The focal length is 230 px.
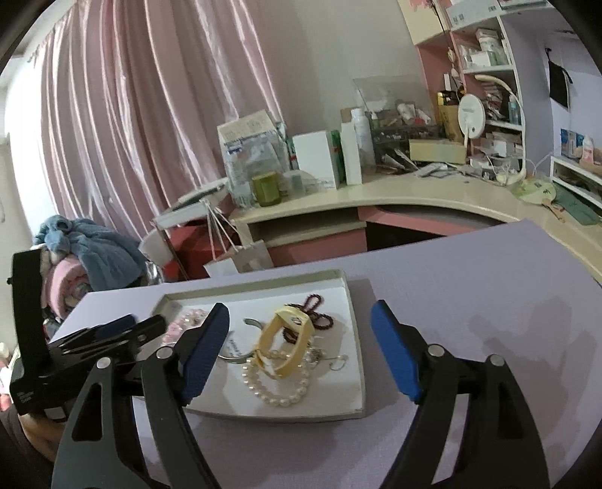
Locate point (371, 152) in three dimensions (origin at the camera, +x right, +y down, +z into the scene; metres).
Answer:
(0.276, -0.357, 0.819)

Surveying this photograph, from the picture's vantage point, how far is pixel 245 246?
27.34 inches

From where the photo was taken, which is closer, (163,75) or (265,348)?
(265,348)

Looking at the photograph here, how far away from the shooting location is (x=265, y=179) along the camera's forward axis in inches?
26.45

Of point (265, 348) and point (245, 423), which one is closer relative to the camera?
point (245, 423)

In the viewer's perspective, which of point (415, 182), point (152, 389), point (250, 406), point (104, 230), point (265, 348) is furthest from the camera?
point (104, 230)

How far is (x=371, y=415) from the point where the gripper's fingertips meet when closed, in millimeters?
129

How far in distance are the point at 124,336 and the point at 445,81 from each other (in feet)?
4.42

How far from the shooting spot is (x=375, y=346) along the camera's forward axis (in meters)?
0.22

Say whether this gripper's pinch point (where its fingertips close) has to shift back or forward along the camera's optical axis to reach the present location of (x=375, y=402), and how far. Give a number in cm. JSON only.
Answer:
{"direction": "forward", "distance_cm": 3.5}

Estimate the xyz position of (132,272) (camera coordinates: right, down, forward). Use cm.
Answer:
(-86.9, 14.5, 96.8)

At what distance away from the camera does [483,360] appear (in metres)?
0.15

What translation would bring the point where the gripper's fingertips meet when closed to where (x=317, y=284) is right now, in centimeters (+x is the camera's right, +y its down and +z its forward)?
(2.2, 1.8, 18.3)

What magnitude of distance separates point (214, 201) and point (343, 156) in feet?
1.41

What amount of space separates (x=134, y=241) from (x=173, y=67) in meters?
0.93

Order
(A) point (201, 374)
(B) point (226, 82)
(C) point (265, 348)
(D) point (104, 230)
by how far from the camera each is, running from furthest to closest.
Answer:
(D) point (104, 230) → (B) point (226, 82) → (C) point (265, 348) → (A) point (201, 374)

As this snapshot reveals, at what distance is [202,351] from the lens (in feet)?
0.27

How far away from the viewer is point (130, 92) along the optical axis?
669mm

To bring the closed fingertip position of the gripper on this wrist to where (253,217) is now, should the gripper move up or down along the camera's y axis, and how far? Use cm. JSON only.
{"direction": "up", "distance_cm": 11.3}

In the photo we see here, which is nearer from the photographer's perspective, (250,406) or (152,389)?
(152,389)

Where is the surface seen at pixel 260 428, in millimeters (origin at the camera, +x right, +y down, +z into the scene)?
(-36, 169, 162)

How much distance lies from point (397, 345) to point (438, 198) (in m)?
0.56

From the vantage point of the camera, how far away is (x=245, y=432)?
159 mm

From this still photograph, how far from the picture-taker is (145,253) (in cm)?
61.3

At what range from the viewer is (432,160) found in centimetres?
70.2

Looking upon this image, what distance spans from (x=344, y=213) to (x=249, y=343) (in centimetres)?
56.3

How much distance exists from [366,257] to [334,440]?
0.886 feet
